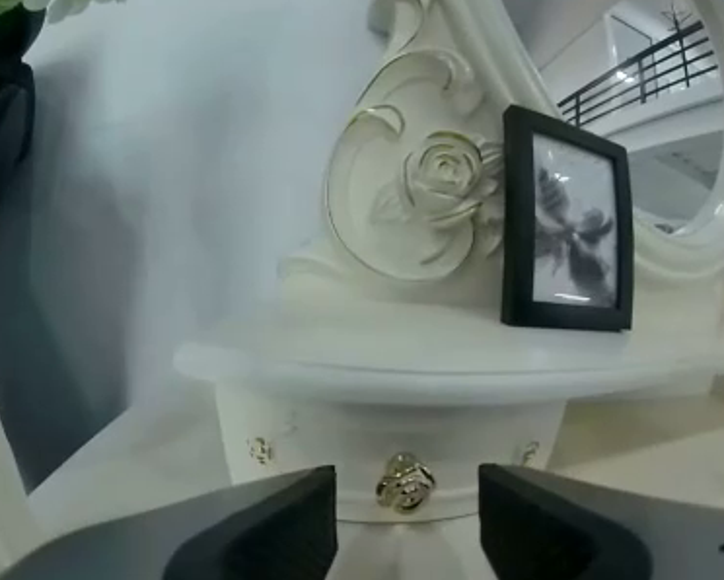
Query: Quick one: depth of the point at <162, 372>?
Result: roughly 27.3 cm
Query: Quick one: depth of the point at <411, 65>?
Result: roughly 19.6 cm
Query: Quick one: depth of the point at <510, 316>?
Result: roughly 16.8 cm
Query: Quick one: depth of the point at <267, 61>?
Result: roughly 23.6 cm
